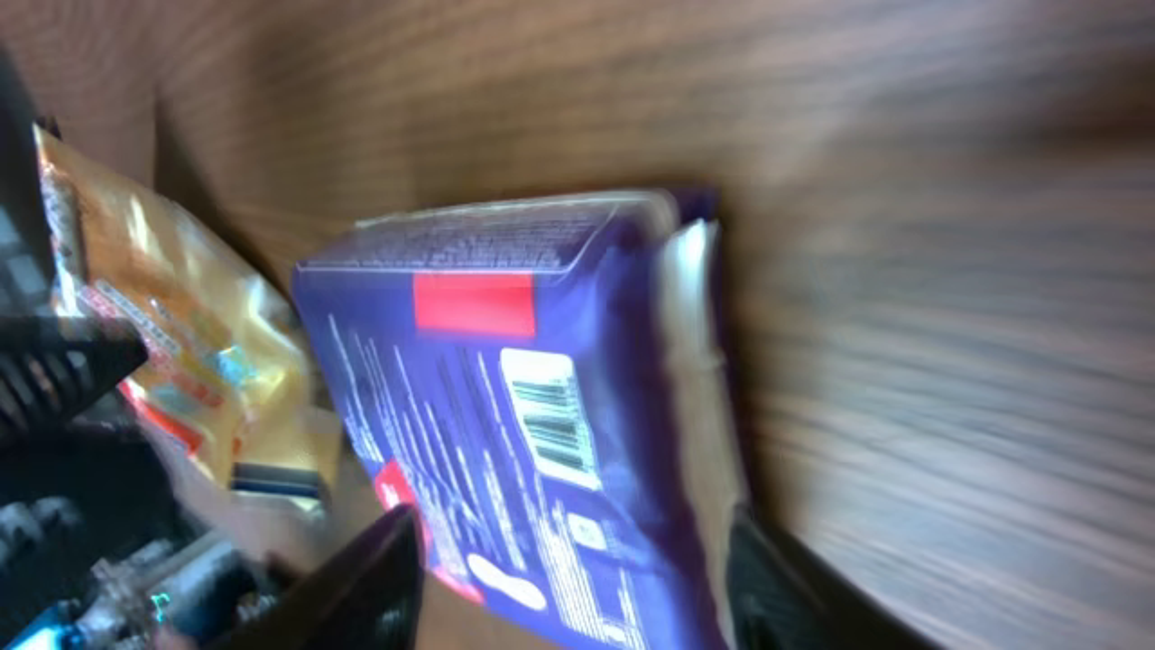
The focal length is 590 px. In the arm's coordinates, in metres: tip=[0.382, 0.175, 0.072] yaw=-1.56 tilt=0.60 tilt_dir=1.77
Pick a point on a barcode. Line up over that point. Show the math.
Barcode: at (538, 376)
Spot straight below the gripper: (655, 436)
Error right in the picture ~ -0.025 m
Error up in the picture ~ 0.008 m
Picture right, in the arm's axes = (cos(yaw), sin(yaw)) = (cos(-1.56), sin(-1.56)) = (0.011, -1.000)
Picture up, in the arm's axes = (-sin(yaw), cos(yaw)) = (1.000, 0.011)
Move = error right * picture right + error up * picture up = -0.025 * (0.011, -1.000) + 0.008 * (1.000, 0.011) = (0.008, 0.025) m
Goal = tip + move = (0.382, 0.175) + (0.008, 0.025) = (0.390, 0.200) m
Length of the move = sqrt(0.008**2 + 0.025**2) = 0.026 m
Already lined up (within 0.02 m)? 0.026 >= 0.02, so no
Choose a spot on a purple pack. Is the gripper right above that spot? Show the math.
Purple pack: at (508, 316)
Spot straight below the gripper: (655, 436)
Error right in the picture ~ -0.033 m
Error up in the picture ~ 0.018 m
Picture right, in the arm's axes = (cos(yaw), sin(yaw)) = (cos(-1.56), sin(-1.56)) = (0.011, -1.000)
Picture up, in the arm's axes = (-sin(yaw), cos(yaw)) = (1.000, 0.011)
Move = error right * picture right + error up * picture up = -0.033 * (0.011, -1.000) + 0.018 * (1.000, 0.011) = (0.018, 0.033) m
Goal = tip + move = (0.382, 0.175) + (0.018, 0.033) = (0.400, 0.208) m
Length of the move = sqrt(0.018**2 + 0.033**2) = 0.038 m
Lined up (within 0.02 m)? 0.038 >= 0.02, so no
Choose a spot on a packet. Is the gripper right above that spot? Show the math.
Packet: at (219, 389)
Spot straight below the gripper: (655, 436)
Error right in the picture ~ -0.242 m
Error up in the picture ~ -0.100 m, after correcting for the viewing angle (in raw pixels, the point is above the landing spot)
Picture right, in the arm's axes = (cos(yaw), sin(yaw)) = (cos(-1.56), sin(-1.56)) = (0.011, -1.000)
Picture up, in the arm's axes = (-sin(yaw), cos(yaw)) = (1.000, 0.011)
Move = error right * picture right + error up * picture up = -0.242 * (0.011, -1.000) + (-0.100) * (1.000, 0.011) = (-0.103, 0.241) m
Goal = tip + move = (0.382, 0.175) + (-0.103, 0.241) = (0.279, 0.416) m
Length of the move = sqrt((-0.103)**2 + 0.241**2) = 0.262 m
Lined up (within 0.02 m)? 0.262 >= 0.02, so no
